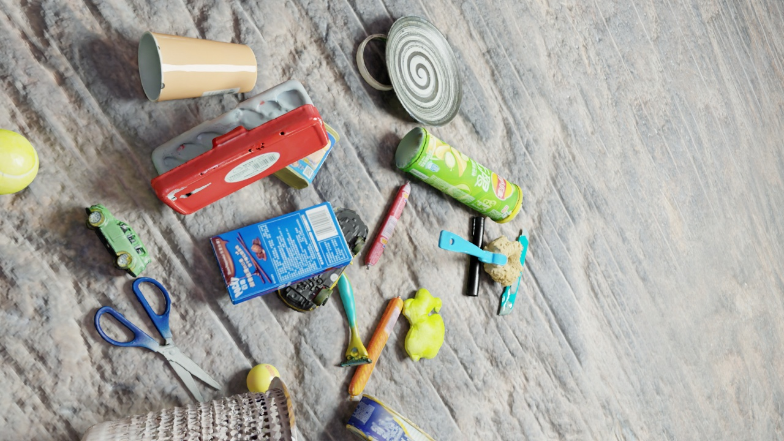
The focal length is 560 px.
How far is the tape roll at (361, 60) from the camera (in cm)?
86.3
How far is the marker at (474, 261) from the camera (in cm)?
91.6
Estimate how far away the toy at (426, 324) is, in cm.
83.8
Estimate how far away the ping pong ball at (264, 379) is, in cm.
68.9
